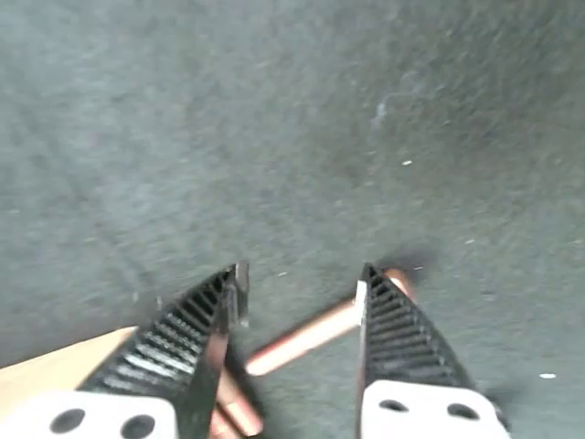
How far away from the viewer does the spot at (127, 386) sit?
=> 0.085 m
